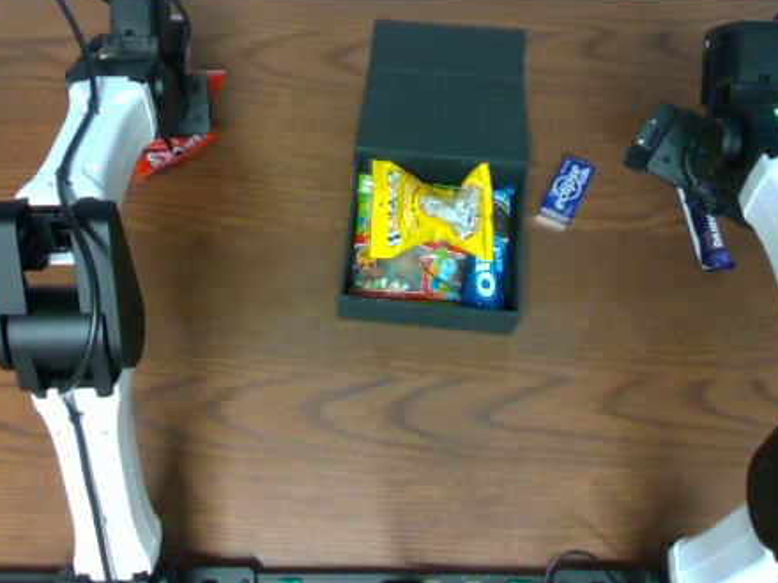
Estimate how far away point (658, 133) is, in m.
0.763
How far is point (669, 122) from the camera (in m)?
0.761
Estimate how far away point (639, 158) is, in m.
0.773
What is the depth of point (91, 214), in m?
0.543
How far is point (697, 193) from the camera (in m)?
0.739
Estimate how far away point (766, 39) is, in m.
0.610
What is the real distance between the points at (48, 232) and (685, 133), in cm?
55.0
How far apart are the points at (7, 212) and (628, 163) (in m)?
0.547
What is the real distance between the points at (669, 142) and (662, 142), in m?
0.006
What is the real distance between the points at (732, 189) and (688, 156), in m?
0.131
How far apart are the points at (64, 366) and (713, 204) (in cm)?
56.9
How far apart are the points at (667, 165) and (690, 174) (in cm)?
4.1
